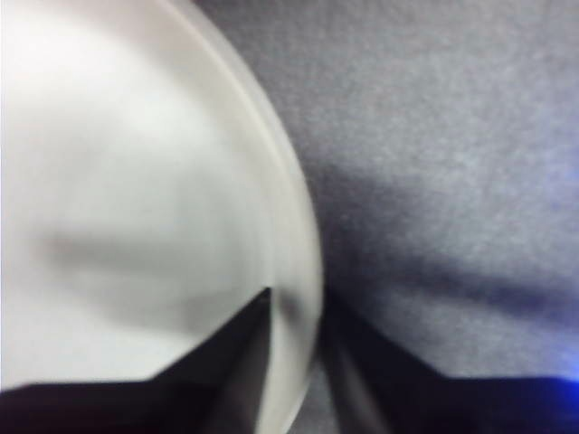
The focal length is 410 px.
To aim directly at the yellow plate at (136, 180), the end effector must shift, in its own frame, up.
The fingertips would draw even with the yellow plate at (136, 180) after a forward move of 0.027 meters.
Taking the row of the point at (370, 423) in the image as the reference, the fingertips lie above it.
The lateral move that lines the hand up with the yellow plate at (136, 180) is 0.054 meters left.
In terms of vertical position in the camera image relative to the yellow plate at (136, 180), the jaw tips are further down.
